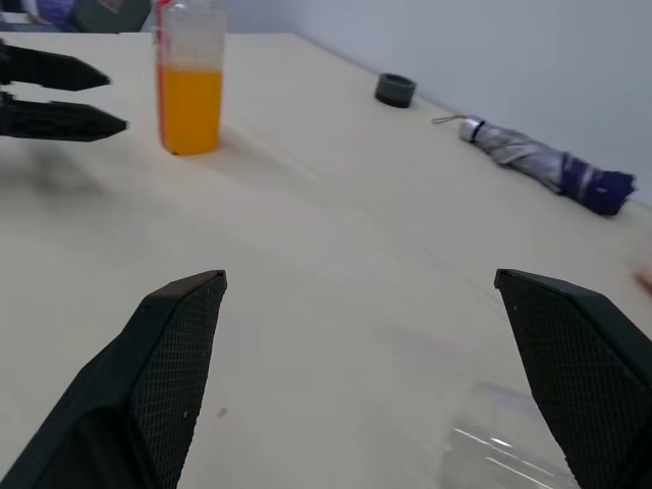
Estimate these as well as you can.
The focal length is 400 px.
sensor-to-point column 99, row 193 distance (centimetres):
32.4
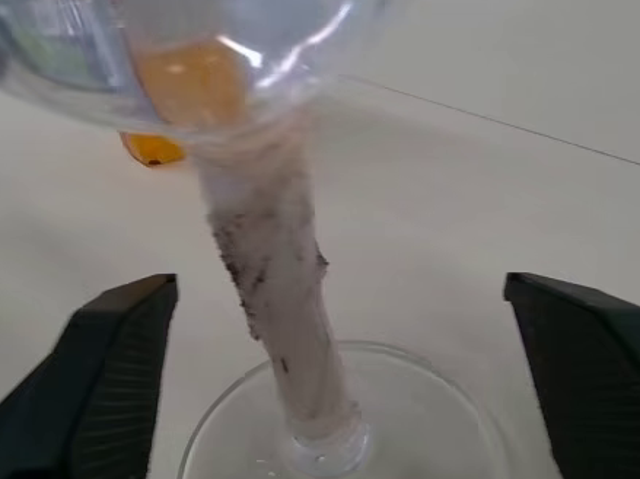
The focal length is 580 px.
sensor-to-point column 296, row 452 distance (centimetres):
12.6
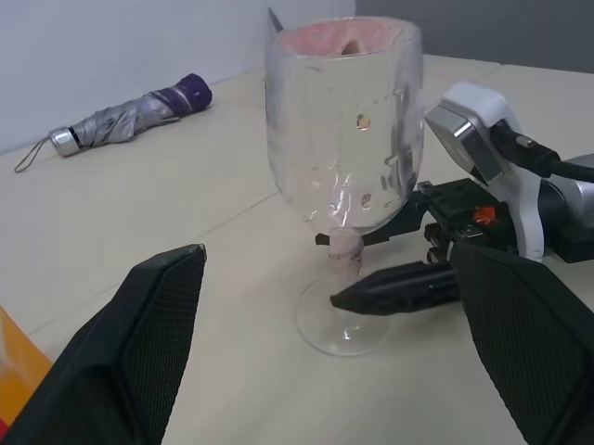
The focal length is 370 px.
sensor-to-point column 446, row 201 distance (centimetres):
22.3
